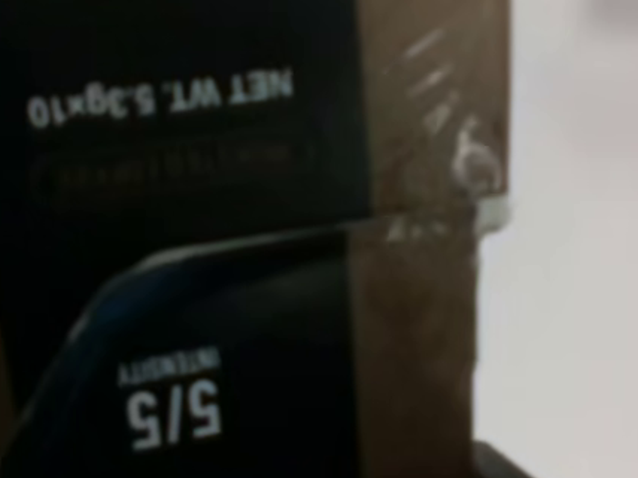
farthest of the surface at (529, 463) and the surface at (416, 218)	the surface at (529, 463)
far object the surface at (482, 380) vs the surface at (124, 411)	the surface at (482, 380)
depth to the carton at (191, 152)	76 mm
